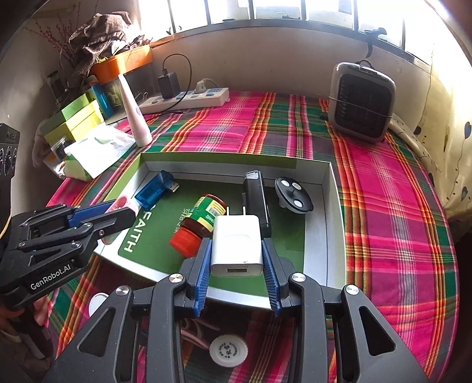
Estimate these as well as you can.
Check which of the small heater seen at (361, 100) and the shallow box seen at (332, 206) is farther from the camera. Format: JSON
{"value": "small heater"}

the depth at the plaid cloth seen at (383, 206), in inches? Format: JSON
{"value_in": 6.7}

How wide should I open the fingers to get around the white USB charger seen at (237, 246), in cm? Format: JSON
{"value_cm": 3.1}

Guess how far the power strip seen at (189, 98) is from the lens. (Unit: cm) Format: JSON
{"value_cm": 38.0}

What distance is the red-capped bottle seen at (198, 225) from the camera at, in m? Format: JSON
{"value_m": 0.144}

